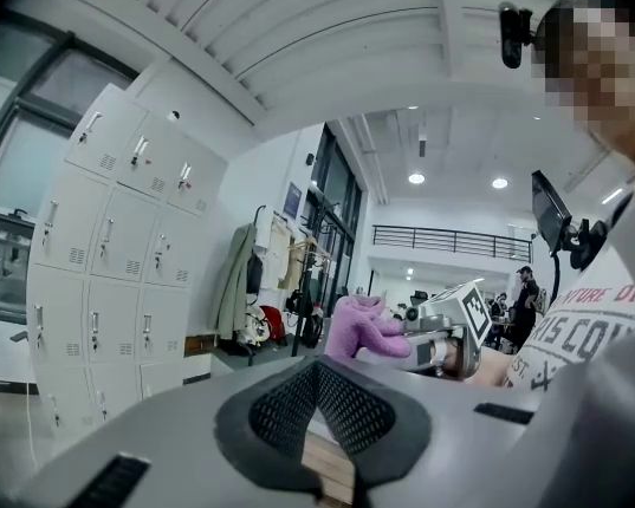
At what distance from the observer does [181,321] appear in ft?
3.033

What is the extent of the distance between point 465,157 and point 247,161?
5490 mm

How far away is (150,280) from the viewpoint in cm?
76.5

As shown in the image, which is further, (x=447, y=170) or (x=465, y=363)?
(x=447, y=170)

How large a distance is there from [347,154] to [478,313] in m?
5.260

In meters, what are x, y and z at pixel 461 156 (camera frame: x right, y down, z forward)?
(3.939, -2.770, 3.875)

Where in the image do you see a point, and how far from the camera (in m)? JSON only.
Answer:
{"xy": [317, 371], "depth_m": 0.090}

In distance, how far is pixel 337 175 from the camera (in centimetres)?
466.9

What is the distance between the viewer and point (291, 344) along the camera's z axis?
2.176 metres

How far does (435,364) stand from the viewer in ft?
0.463

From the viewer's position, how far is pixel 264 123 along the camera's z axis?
170.2 cm

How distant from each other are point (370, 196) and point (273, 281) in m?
5.705

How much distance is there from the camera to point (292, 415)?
0.232ft

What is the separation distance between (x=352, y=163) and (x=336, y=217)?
1.873m

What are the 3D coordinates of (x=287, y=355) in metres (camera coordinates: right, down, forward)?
(-0.341, 1.159, 1.844)

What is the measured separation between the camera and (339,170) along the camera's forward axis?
4.740 metres

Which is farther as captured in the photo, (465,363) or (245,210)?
(245,210)
